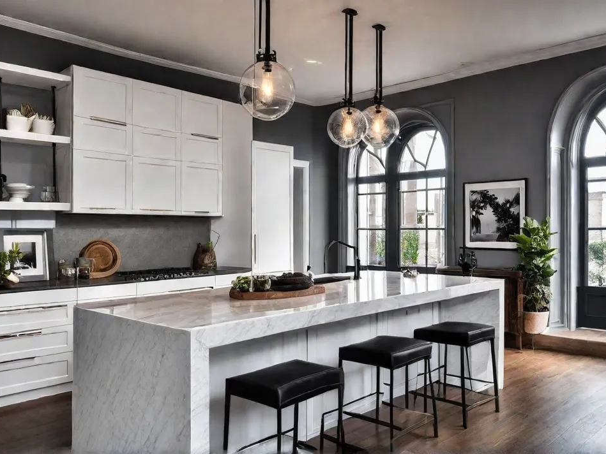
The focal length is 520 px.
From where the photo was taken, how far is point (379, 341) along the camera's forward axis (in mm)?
3071

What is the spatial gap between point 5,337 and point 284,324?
2478mm

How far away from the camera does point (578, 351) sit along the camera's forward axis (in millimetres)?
5056

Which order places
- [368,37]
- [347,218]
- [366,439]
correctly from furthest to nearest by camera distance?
[347,218]
[368,37]
[366,439]

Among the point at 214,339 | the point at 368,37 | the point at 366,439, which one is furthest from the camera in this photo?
the point at 368,37

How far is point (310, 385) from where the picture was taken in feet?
7.61

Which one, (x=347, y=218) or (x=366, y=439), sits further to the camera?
(x=347, y=218)

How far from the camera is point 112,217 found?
5.03m

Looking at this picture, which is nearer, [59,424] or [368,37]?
[59,424]

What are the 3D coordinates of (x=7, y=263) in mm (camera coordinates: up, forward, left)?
(-277, 3942, 2266)

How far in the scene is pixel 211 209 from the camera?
5.50 meters

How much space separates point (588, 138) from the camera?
217 inches

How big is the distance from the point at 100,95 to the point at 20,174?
0.97 metres

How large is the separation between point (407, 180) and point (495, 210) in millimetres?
1449

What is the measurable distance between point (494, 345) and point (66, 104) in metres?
4.10

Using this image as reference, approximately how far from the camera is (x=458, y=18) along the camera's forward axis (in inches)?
175

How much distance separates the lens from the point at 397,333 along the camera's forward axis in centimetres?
381

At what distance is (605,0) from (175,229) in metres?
4.45

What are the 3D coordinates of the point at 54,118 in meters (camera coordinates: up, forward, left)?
(0.97, 4.60, 2.22)

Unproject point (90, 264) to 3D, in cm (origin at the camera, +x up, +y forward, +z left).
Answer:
(-34, 465, 192)

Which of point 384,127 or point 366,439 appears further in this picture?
point 384,127

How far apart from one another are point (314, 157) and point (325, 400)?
458 centimetres

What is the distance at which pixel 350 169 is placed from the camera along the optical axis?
7378mm
